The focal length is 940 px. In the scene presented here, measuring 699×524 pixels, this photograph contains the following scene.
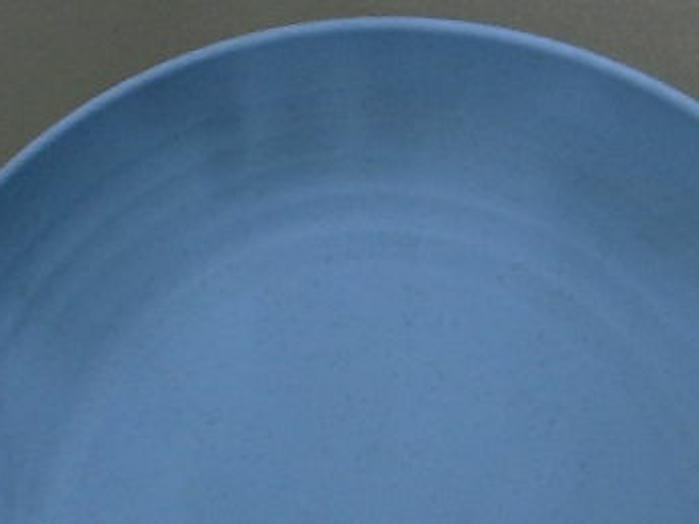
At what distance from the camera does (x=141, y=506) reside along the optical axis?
0.678ft

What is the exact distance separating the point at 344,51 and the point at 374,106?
1.3 cm

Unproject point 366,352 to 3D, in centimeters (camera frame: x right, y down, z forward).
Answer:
(0.4, 1.9, 20.3)

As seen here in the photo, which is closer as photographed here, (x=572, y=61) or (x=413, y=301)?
(x=572, y=61)

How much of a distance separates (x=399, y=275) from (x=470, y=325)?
19 mm

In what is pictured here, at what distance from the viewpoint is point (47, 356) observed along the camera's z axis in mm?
204

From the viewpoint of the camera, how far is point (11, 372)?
0.663ft

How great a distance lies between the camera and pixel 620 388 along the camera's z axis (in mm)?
196

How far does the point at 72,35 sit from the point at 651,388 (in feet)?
0.51

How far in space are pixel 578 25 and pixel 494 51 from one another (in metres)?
0.04

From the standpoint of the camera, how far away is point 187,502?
0.21 meters

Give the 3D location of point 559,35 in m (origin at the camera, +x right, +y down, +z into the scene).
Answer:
(0.046, -0.050, 0.209)

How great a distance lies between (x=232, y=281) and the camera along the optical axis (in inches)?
8.18

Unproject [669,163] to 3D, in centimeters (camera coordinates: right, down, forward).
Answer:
(6.2, -1.9, 18.5)

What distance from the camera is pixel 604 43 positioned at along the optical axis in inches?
8.15

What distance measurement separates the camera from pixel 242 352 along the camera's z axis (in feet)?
0.68

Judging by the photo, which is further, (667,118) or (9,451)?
(9,451)

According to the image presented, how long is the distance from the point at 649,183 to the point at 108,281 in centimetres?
11.5

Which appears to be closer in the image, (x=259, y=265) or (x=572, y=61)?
(x=572, y=61)

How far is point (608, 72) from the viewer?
0.590ft

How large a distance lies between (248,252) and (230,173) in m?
0.02
